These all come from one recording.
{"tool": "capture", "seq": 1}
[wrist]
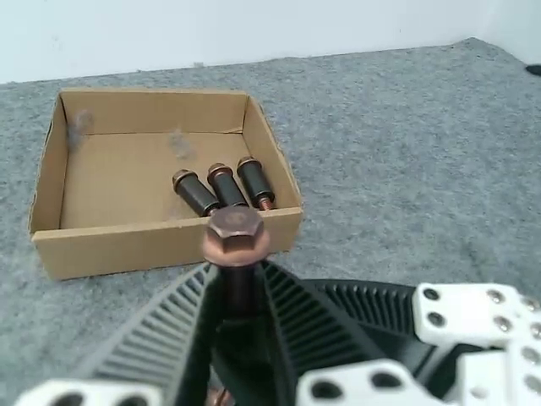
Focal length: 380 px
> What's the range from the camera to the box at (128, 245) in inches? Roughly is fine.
The depth is 10 inches.
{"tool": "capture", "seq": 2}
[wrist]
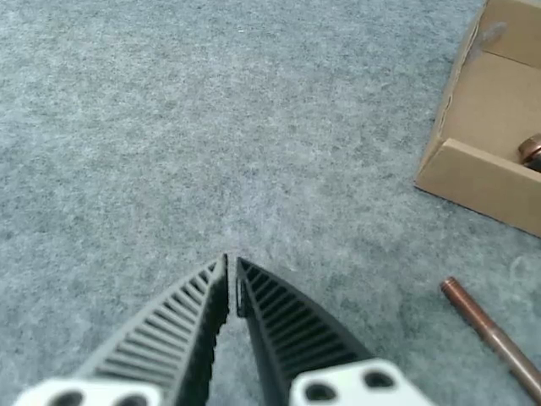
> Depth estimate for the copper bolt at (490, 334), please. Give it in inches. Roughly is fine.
About 6 inches.
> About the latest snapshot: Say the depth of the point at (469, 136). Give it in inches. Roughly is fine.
9 inches.
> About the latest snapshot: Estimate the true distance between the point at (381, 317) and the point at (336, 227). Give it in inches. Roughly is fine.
Straight line: 2 inches.
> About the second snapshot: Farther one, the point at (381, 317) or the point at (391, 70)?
Farther: the point at (391, 70)
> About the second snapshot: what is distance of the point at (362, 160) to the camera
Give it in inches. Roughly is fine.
It's 8 inches away.
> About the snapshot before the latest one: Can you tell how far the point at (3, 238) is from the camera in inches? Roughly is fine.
It's roughly 10 inches from the lens.
